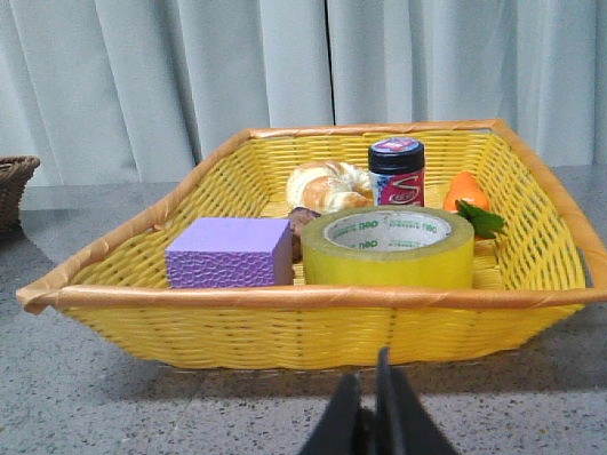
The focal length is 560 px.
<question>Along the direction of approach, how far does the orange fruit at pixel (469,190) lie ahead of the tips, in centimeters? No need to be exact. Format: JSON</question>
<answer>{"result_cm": 37}</answer>
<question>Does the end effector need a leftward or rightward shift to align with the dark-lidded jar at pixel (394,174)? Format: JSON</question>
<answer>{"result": "right"}</answer>
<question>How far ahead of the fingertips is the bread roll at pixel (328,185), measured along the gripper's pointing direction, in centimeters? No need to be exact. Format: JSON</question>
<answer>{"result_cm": 40}</answer>
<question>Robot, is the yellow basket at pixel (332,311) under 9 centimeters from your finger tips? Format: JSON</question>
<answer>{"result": false}</answer>
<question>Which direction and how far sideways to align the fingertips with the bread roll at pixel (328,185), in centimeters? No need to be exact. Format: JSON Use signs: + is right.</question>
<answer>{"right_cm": -4}</answer>
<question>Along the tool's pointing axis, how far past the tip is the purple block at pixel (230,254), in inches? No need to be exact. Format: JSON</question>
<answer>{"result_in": 8}</answer>
